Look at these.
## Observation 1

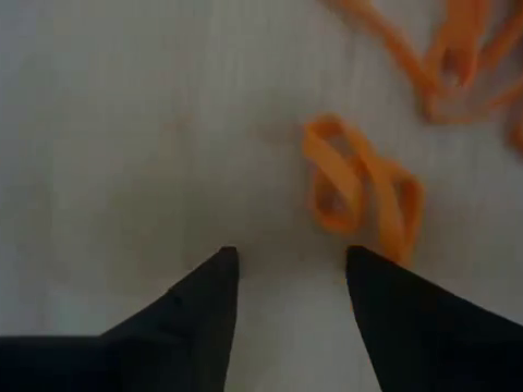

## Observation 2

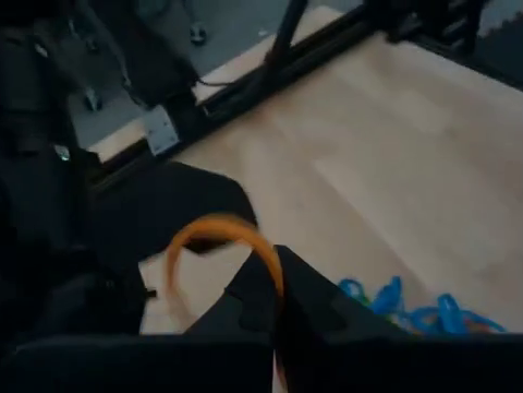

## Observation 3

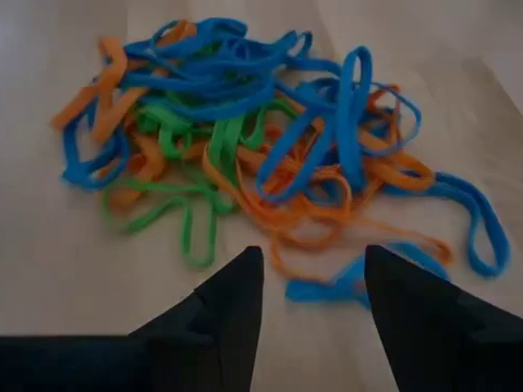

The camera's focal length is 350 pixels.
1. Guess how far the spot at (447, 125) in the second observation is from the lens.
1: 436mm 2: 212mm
1: 436mm
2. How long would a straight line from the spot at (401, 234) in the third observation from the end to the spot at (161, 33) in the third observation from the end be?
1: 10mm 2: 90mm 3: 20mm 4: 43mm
2: 90mm
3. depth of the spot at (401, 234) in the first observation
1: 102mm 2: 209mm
1: 102mm
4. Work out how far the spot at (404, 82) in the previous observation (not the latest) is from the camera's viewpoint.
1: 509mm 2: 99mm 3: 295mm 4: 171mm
1: 509mm
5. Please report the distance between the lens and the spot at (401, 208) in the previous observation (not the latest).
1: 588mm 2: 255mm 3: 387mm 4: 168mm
3: 387mm
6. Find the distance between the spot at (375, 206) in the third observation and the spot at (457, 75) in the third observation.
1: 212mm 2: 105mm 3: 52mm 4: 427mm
2: 105mm
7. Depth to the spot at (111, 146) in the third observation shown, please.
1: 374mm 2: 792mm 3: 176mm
3: 176mm
